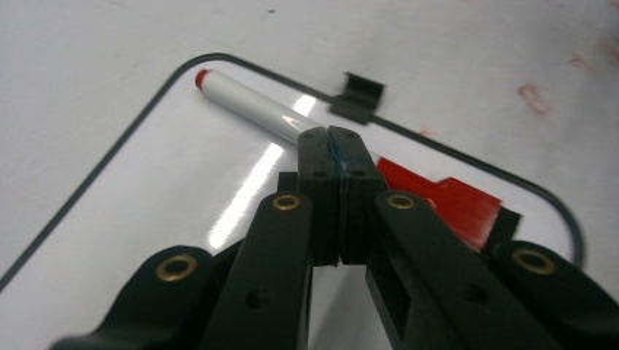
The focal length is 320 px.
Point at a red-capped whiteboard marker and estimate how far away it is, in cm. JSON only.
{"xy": [251, 110], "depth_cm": 12.0}
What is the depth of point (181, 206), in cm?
11.3
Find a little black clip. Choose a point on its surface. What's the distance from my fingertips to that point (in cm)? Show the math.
Where the fingertips would meet: at (323, 161), depth ≈ 10.8 cm
Little black clip: at (358, 96), depth ≈ 12.3 cm
Ahead = object depth − fingertip depth = 12.3 − 10.8 = 1.5 cm
Right of the fingertips ≈ 1.4 cm
Down from the fingertips ≈ -2.6 cm
Straight-line distance = √(ahead² + right² + down²) = √(1.5² + 1.4² + (-2.6)²) = 3.3 cm
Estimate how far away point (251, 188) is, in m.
0.11
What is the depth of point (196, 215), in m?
0.11
